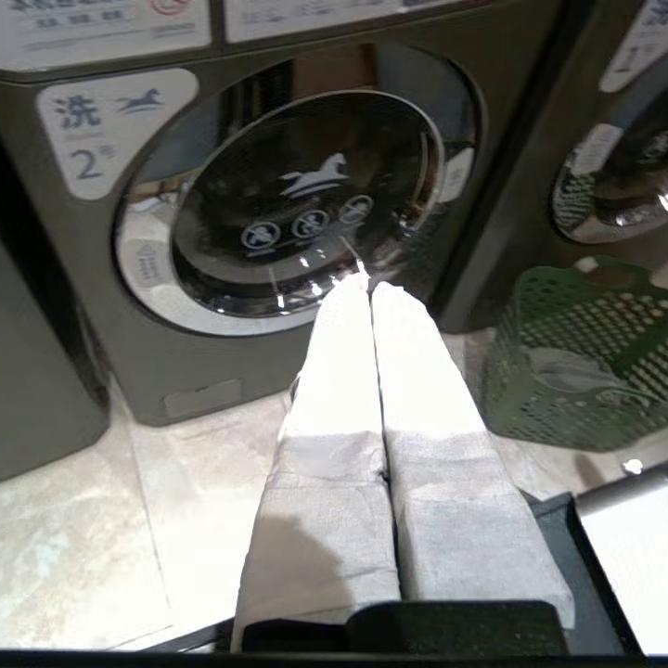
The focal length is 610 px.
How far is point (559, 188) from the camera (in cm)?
102.5
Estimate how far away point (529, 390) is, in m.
1.233
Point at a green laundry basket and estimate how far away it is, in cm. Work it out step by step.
Position in the image: (636, 351)
Edge pixels: (589, 450), (622, 263)
Span in pixels = √((622 − 589)² + (450 − 263)²) = 190 px
Physical span ≈ 42.6 cm
Depth = focal length × physical span ÷ span in pixels = 610 × 42.6 ÷ 190 = 136.8 cm
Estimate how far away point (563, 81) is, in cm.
83.4
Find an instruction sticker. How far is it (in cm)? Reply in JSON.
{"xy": [35, 33], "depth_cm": 50.7}
